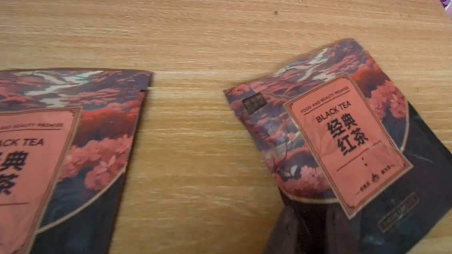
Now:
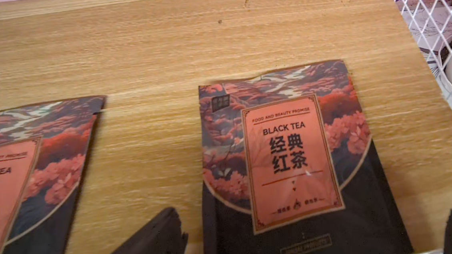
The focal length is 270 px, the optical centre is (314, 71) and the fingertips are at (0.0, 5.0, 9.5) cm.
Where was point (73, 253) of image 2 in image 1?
[118, 252]
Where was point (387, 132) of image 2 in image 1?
out of view
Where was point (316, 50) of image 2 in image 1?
[379, 60]
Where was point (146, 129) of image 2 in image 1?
[200, 117]
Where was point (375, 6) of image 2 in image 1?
[434, 25]
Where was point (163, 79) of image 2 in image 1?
[217, 64]
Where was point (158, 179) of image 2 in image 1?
[216, 176]
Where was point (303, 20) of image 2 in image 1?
[363, 27]
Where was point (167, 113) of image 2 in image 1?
[223, 102]
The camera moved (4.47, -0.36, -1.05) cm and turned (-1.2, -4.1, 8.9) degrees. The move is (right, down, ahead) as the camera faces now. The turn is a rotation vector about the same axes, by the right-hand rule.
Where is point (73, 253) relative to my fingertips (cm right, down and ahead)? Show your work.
Same point in image 1: (118, 252)
Lens distortion: small
Corrected for the turn = (118, 252) rotated by (1.2, 4.1, -8.9) degrees = (176, 261)
Shift in x = 176 − 73 = 103 px
Pixels from centre = 176 − 314 = -138 px
Depth = (focal length × move right − pixels from centre × move ahead) / shift = (270 × 4.47 − (-138) × (-1.05)) / 103 = (1206.9 − 144.9) / 103 = 1062 / 103 = 10.3 cm
Right of the camera ≈ -9.2 cm
Down from the camera ≈ 6.6 cm
Offset = (right, down, depth) − fingertips = (-9.2, 6.6, 10.3) − (0.0, 5.0, 9.5) = (-9.2, 1.6, 0.8) cm
Between the fingers? no
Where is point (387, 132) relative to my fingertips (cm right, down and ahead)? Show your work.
Same point in image 1: out of view, so can't triangulate
Depth by eye ≈ 12.7 cm
Right of the camera ≈ 3.5 cm
Down from the camera ≈ 2.7 cm
Offset = (right, down, depth) − fingertips = (3.5, 2.7, 12.7) − (0.0, 5.0, 9.5) = (3.5, -2.3, 3.2) cm
Between the fingers? no
